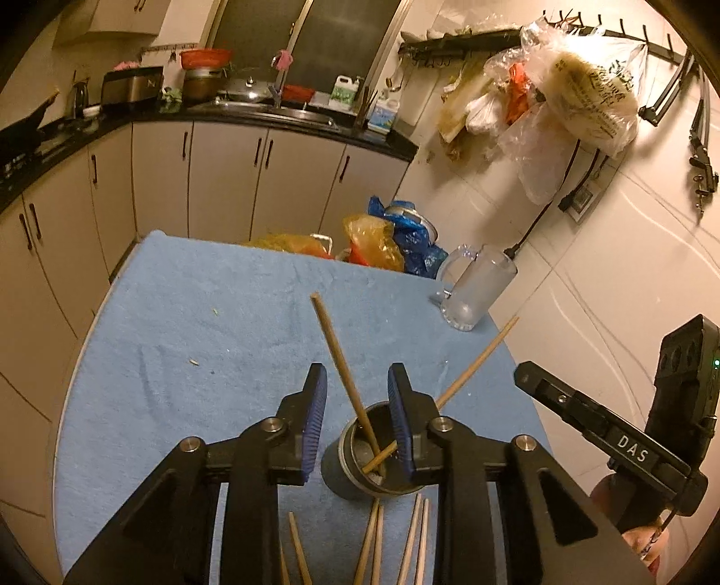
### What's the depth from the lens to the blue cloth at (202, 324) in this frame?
31.2 cm

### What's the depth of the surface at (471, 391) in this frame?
39.0 cm

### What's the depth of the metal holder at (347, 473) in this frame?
18.4 cm

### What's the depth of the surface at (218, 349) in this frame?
29.8 cm

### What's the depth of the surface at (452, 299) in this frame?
48.0 cm

